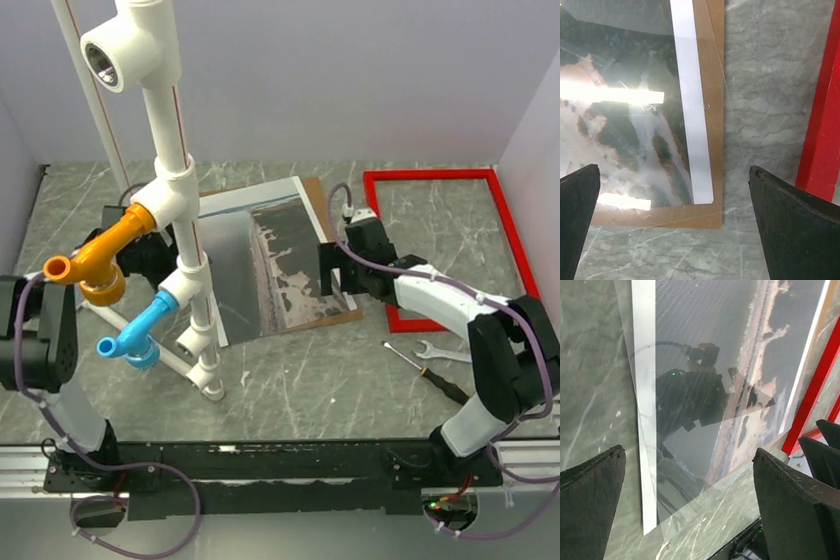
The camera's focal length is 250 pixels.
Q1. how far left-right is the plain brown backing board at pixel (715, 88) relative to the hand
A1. right by 0.030 metres

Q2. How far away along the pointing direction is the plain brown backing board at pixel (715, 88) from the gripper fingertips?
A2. ~0.069 metres

